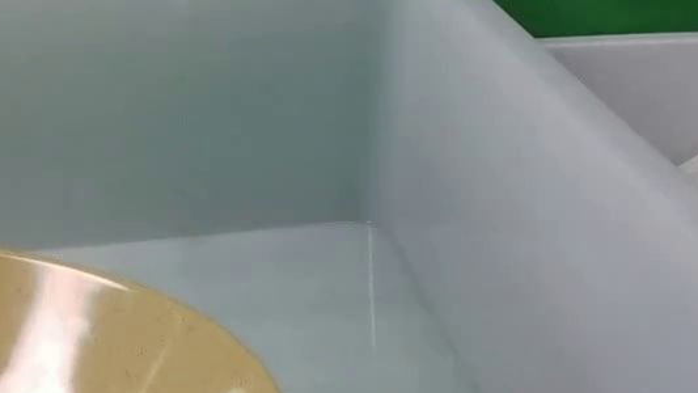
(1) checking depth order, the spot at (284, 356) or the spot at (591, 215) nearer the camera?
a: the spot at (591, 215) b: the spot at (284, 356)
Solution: a
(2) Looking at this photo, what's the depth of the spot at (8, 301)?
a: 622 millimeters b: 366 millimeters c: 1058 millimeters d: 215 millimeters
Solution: b
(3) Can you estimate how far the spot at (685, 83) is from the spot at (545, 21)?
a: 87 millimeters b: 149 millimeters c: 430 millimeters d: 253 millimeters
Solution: a
